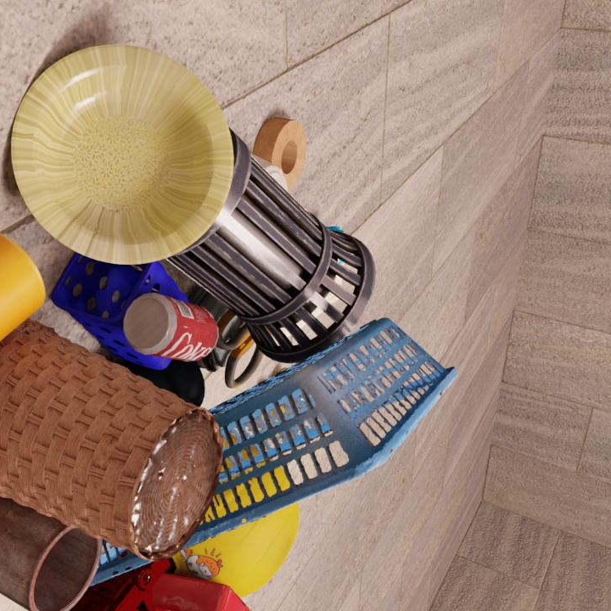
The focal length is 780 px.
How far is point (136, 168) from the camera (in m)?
0.648
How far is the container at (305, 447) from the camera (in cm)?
75.6
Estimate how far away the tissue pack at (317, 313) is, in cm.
109.7
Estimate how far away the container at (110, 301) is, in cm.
75.3
